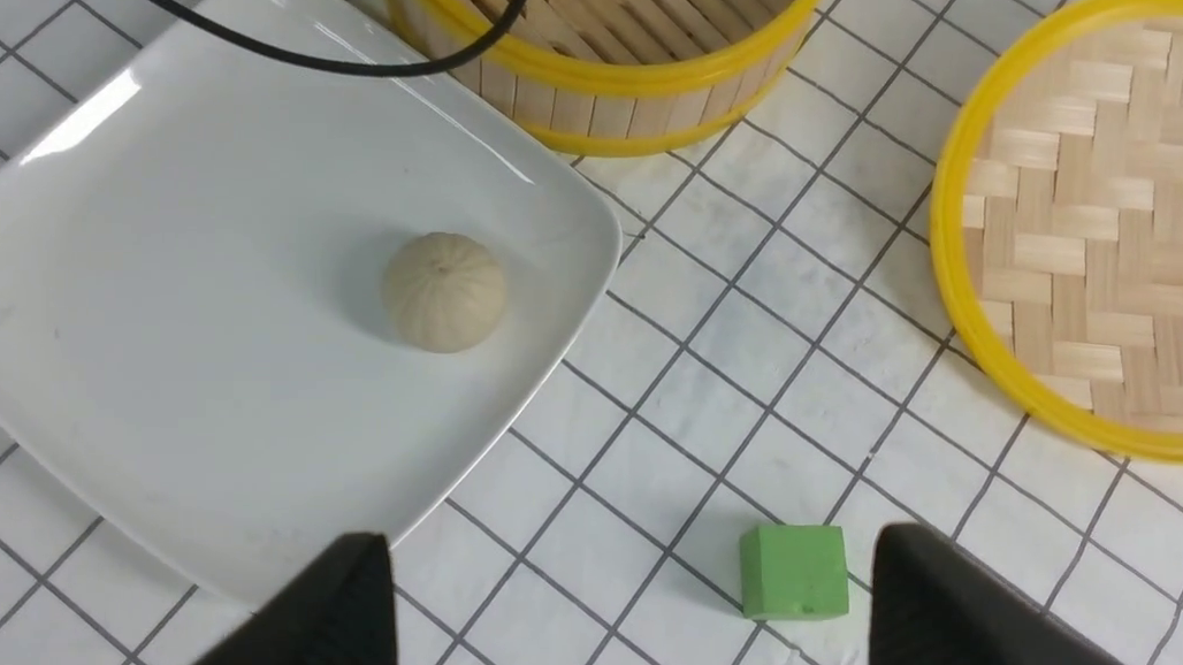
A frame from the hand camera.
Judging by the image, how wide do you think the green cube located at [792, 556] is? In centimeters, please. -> Somewhere near 4.1 centimeters.
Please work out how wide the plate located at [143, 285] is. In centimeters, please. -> roughly 24.4 centimeters
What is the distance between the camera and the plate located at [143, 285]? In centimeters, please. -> 45.9 centimeters, roughly.
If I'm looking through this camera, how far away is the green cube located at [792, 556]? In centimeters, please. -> I'd say 41.0 centimeters.
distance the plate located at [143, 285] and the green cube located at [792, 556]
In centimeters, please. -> It comes to 29.9 centimeters.
